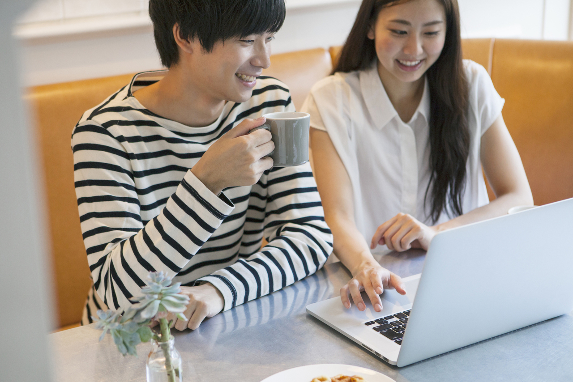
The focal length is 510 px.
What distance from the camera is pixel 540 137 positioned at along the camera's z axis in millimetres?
2004

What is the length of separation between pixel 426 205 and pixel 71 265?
3.61ft

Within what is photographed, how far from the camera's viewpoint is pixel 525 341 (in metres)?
0.71

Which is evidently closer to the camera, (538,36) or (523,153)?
(523,153)

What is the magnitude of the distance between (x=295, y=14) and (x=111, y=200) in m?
1.36

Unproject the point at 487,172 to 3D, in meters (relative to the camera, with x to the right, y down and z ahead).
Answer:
(0.59, -0.05, 1.50)

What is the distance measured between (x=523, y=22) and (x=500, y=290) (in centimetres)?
237

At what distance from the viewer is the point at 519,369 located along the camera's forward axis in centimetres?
65

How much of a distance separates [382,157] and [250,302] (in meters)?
0.72

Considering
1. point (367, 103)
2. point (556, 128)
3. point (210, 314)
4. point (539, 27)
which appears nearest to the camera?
point (210, 314)

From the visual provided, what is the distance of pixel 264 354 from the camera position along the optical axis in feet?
2.31

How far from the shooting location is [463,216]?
4.26 feet

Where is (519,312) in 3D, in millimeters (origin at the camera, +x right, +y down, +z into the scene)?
(323, 169, 709)

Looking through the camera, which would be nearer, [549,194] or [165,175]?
[165,175]

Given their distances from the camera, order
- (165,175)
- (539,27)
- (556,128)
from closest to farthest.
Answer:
1. (165,175)
2. (556,128)
3. (539,27)

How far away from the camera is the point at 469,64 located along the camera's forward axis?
59.3 inches

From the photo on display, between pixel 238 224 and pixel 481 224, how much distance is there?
0.63m

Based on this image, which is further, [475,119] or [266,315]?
[475,119]

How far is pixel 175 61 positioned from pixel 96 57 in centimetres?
79

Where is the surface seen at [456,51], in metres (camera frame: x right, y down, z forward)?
(0.46, -0.38, 1.40)

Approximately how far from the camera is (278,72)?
186 centimetres

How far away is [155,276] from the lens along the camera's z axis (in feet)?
1.56

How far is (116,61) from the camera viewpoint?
1734mm
